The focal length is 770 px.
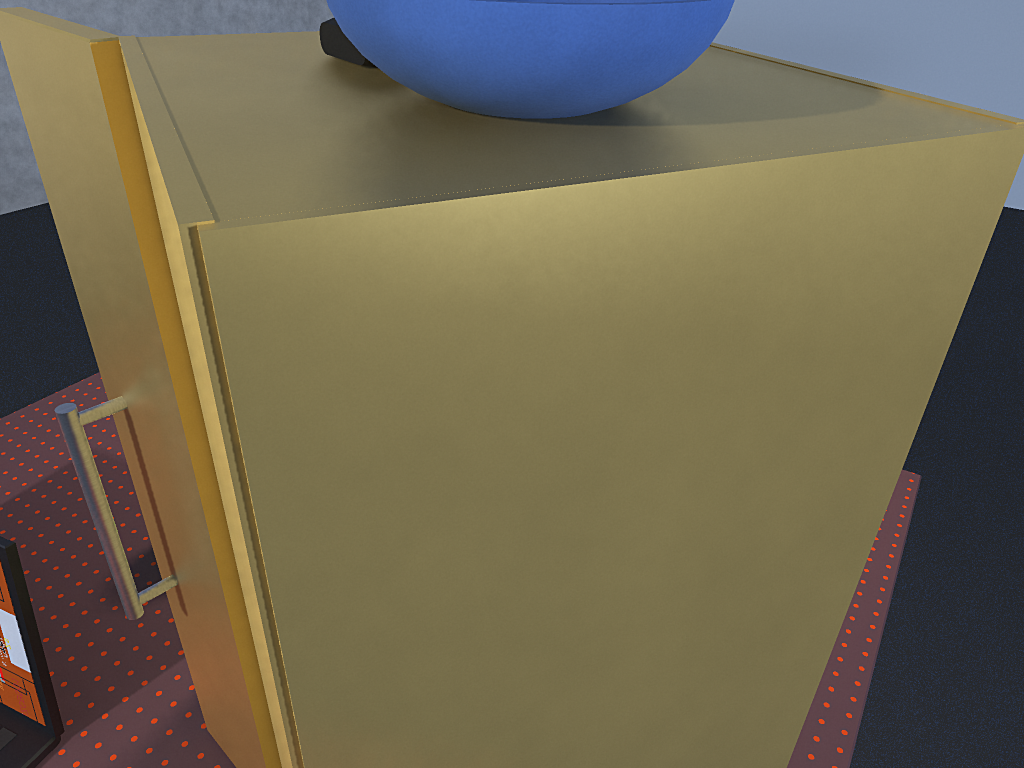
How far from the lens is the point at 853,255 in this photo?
21.3 centimetres

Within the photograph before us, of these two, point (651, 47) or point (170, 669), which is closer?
point (651, 47)

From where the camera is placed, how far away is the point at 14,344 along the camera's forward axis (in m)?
2.548

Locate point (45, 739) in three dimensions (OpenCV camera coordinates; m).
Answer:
(-0.386, 0.294, 0.633)

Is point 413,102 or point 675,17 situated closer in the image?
point 675,17

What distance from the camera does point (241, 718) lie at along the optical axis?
54.7 cm

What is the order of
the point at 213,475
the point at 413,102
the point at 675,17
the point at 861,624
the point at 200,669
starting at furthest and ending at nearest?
the point at 861,624 → the point at 200,669 → the point at 213,475 → the point at 413,102 → the point at 675,17

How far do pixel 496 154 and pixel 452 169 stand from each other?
0.016 m

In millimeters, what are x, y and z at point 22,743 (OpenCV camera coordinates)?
(-402, 295, 630)

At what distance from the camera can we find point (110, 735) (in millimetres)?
651

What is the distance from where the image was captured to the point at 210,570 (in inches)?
17.96

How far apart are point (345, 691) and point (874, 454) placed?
0.195 metres

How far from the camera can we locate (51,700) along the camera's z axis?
24.49 inches

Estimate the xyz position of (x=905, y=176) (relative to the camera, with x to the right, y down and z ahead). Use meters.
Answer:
(0.106, -0.056, 0.207)

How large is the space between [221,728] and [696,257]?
0.590m

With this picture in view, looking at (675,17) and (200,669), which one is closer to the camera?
(675,17)

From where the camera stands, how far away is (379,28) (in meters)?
0.183

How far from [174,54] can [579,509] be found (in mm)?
215

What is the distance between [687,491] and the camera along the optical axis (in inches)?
9.23

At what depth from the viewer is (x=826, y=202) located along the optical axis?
7.80 inches

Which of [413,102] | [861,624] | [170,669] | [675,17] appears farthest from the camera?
[861,624]

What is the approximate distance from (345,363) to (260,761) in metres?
0.507

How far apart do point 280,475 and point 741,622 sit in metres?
0.200
